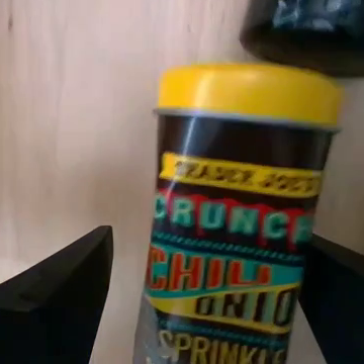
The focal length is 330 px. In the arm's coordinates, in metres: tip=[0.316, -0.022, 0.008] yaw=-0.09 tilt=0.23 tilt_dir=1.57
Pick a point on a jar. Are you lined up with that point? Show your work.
Jar: at (209, 293)
Going straight down, the gripper lands at: (192, 242)
Offset right in the picture: about 0.002 m
Offset up in the picture: about -0.003 m
Picture right, in the arm's axes = (cos(yaw), sin(yaw)) = (cos(-0.09), sin(-0.09)) = (0.996, -0.090)
Picture up, in the arm's axes = (-sin(yaw), cos(yaw)) = (0.090, 0.996)
Move = offset right * picture right + offset up * picture up = 0.002 * (0.996, -0.090) + (-0.003) * (0.090, 0.996) = (0.002, -0.003) m
Target = tip + move = (0.316, -0.022) + (0.002, -0.003) = (0.318, -0.025) m
Length of the move = sqrt(0.002^2 + (-0.003)^2) = 0.004 m
Lined up (within 0.02 m)? 0.004 < 0.02, so yes
